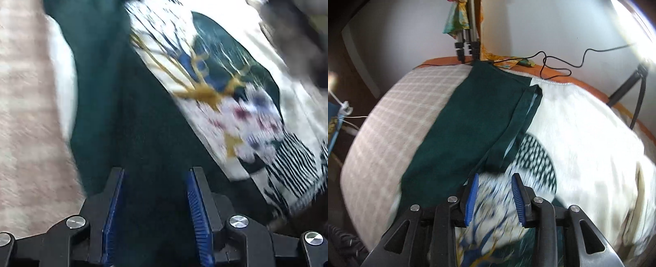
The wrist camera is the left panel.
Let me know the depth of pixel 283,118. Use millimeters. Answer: 282 mm
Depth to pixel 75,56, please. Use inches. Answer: 7.4 in
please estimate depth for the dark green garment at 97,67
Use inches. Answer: 7.6 in
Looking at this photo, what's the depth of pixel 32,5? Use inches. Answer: 8.0 in
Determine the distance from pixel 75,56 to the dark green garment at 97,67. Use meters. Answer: 0.021 m
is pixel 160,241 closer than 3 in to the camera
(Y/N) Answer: N
